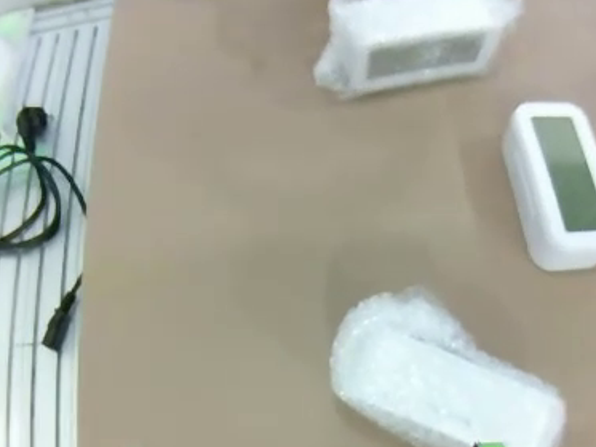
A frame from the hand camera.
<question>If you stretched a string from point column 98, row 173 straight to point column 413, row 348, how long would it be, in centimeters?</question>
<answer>32.2 cm</answer>
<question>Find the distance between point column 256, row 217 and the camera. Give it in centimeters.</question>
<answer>47.6 cm</answer>
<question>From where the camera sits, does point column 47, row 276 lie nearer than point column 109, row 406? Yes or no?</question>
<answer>No</answer>
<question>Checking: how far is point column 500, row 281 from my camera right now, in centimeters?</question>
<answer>44.3 cm</answer>
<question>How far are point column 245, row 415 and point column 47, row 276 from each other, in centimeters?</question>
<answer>32.5 cm</answer>
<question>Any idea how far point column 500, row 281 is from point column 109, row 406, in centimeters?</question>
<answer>32.0 cm</answer>
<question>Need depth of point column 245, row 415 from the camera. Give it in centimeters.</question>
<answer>40.3 cm</answer>
